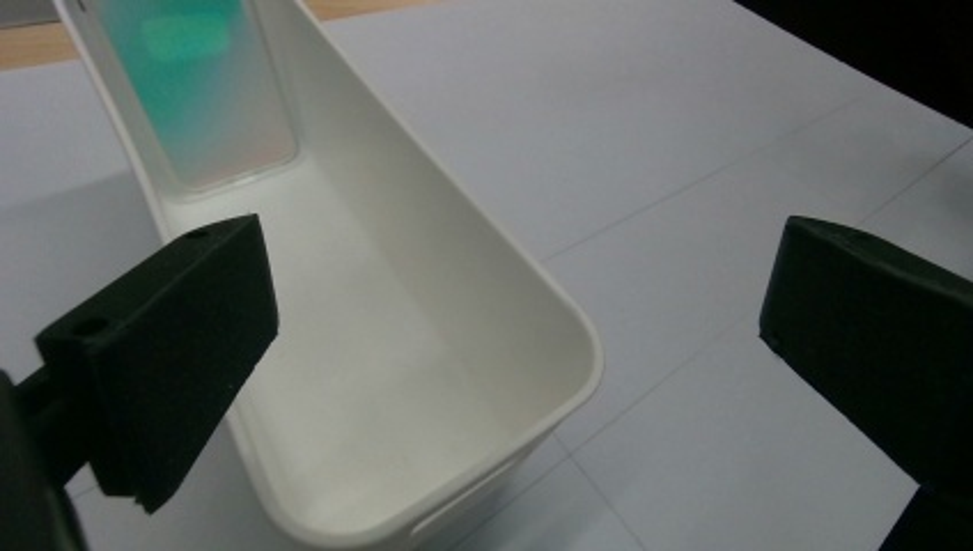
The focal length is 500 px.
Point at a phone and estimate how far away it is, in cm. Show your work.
Location: (187, 42)
Opposite edges: (139, 98), (266, 50)
Size in the image = sqrt((266 - 139)^2 + (98 - 50)^2) = 136 px
True size: about 6.9 cm
Depth = focal length * true size / size in the image = 500 * 6.9 / 136 = 25.4 cm
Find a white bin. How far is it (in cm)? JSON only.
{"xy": [430, 363], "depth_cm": 23.6}
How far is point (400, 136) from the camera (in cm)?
20.0
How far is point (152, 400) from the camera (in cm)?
6.1
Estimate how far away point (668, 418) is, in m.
0.24
